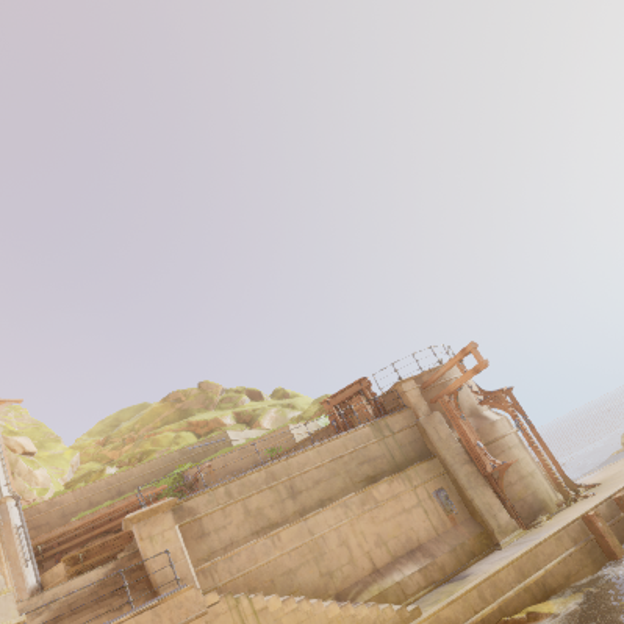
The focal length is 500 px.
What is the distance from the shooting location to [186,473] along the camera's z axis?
76.0 feet

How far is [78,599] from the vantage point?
13.7 metres

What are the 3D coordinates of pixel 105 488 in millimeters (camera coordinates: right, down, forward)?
(-10133, 8806, 23363)

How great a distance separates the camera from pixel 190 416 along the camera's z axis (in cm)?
3662

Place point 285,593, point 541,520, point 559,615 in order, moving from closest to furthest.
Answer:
point 559,615 → point 285,593 → point 541,520

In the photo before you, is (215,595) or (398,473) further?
(398,473)

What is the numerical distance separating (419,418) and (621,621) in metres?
8.67

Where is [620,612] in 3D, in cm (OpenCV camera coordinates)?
(881, 871, 1407)

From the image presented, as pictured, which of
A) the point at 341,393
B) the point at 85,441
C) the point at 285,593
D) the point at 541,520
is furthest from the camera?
the point at 85,441

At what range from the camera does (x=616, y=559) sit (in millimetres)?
15479

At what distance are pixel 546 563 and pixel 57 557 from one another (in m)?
19.5

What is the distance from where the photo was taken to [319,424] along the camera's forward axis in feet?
87.2

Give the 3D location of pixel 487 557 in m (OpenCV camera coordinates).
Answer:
(5.98, 8.55, 16.79)

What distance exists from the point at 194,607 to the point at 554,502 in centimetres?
1477

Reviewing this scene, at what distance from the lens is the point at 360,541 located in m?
16.4

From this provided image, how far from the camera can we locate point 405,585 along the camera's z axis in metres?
15.6

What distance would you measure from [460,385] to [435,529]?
5361 millimetres

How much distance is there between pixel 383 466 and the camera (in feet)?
60.4

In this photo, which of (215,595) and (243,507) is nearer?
(215,595)

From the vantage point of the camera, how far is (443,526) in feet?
57.9

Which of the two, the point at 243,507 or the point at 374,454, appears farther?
the point at 374,454

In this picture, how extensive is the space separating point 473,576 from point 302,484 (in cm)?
606

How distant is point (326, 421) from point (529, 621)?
14.8 m
